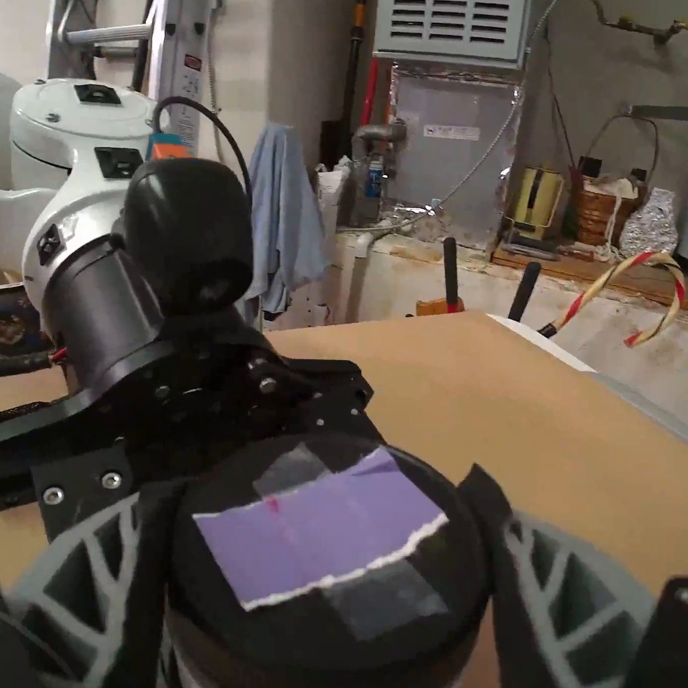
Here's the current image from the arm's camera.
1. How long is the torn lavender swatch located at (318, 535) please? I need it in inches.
1.8in.
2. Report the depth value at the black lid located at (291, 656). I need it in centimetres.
7.8cm.
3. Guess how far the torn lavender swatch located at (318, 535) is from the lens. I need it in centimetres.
9.8cm.
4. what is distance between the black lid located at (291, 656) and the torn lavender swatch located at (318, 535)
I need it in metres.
0.025m.
